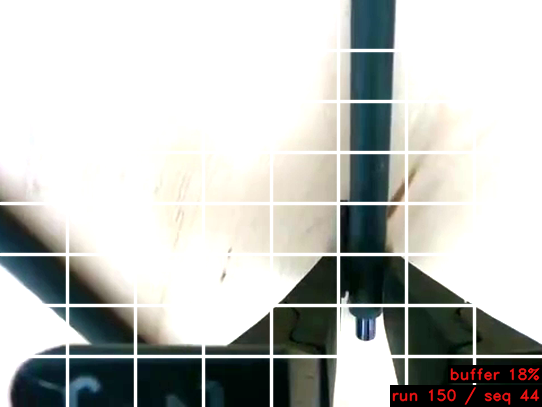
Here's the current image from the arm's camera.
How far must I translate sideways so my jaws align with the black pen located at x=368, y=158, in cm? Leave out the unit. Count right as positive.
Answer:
0.3
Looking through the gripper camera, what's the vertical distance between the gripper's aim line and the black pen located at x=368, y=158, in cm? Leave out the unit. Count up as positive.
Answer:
3.5
